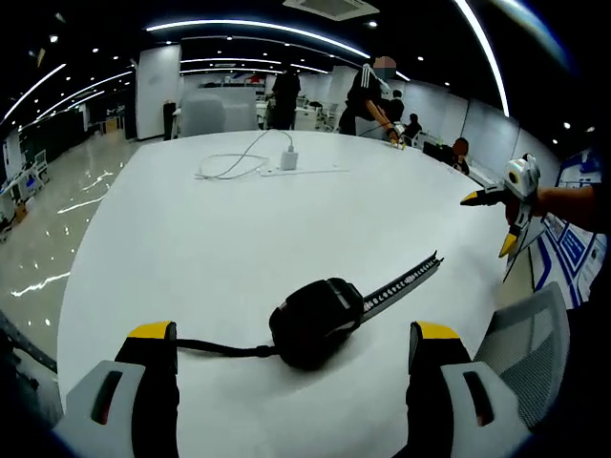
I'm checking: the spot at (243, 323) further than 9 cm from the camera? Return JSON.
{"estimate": true}
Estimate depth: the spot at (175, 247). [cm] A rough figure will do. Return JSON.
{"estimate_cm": 27}
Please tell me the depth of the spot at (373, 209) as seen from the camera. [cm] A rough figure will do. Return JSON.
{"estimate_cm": 45}
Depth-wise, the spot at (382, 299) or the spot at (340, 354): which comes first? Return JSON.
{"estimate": "spot at (340, 354)"}
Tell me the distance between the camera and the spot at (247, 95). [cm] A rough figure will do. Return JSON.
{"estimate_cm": 92}
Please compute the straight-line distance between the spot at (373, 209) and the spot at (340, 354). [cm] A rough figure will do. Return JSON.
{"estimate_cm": 34}
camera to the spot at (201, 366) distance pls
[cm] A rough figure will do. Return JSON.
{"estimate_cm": 15}
